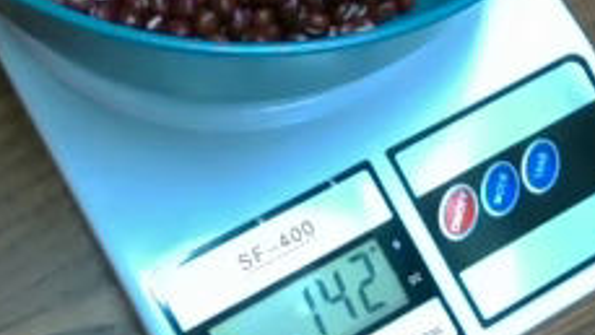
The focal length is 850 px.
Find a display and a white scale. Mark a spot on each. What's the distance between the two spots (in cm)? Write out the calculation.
Display: pixel (346, 294), depth: about 22.5 cm
White scale: pixel (359, 229), depth: about 22.8 cm
Offset across the image: about 1.8 cm
Depth offset = 22.8 - 22.5 = 0.3 cm
Total distance = sqrt(offset across the image^2 + depth offset^2) = sqrt(1.8^2 + 0.3^2) = 1.8 cm
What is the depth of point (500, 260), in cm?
23.4
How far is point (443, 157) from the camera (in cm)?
23.4
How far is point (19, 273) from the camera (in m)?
0.23
